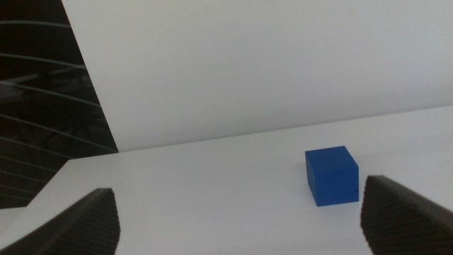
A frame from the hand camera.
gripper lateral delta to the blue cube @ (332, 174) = right by 12 centimetres
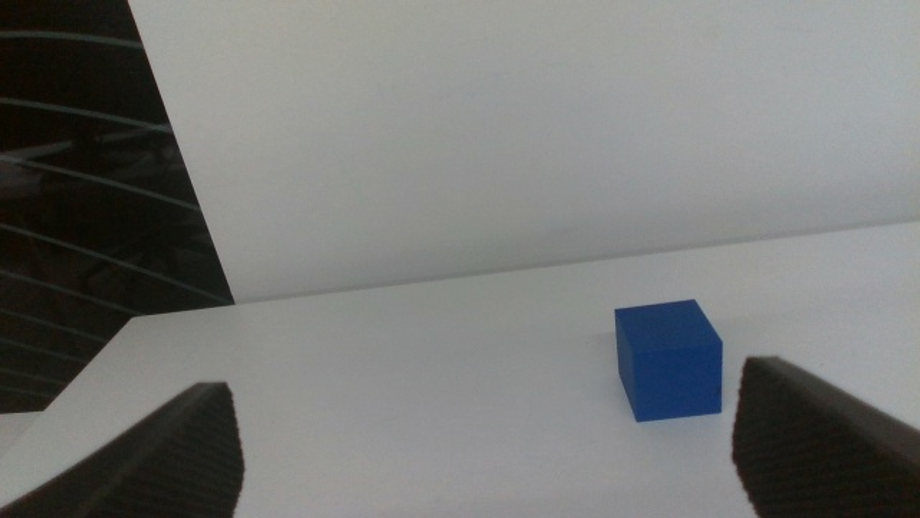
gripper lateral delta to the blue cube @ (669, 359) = right by 11 centimetres
